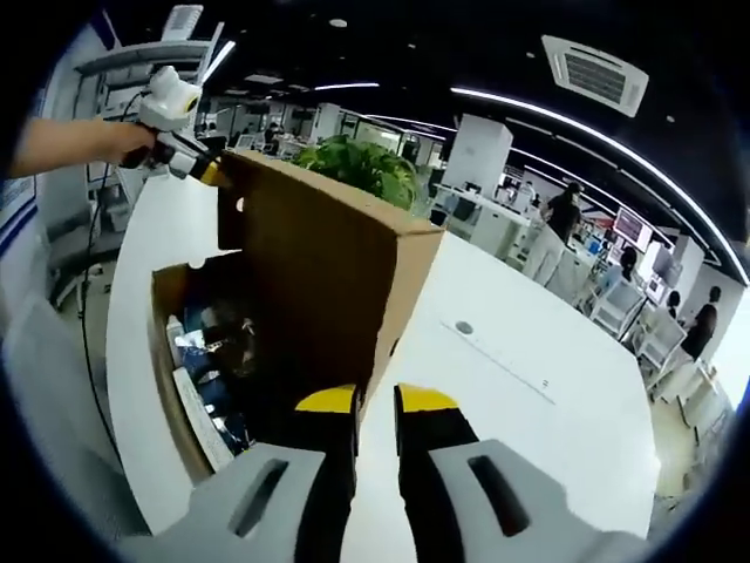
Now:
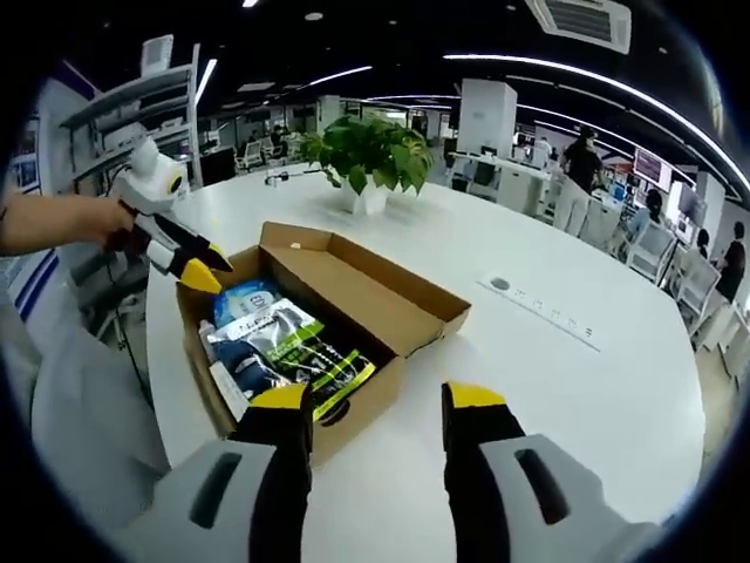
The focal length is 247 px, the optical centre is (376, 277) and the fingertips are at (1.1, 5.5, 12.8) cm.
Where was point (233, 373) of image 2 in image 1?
[197, 383]
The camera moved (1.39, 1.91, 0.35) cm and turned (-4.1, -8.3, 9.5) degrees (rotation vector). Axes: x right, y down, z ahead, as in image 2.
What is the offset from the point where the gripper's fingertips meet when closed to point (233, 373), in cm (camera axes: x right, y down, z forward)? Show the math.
Same point in image 1: (197, 383)
Lens distortion: too large to triangulate
Depth ~ 19.7 cm
Right of the camera ~ -13.8 cm
Down from the camera ~ 9.3 cm
Offset = (right, down, depth) - fingertips = (-13.8, 9.3, 19.7) - (1.1, 5.5, 12.8) = (-14.9, 3.8, 6.9) cm
Between the fingers? no
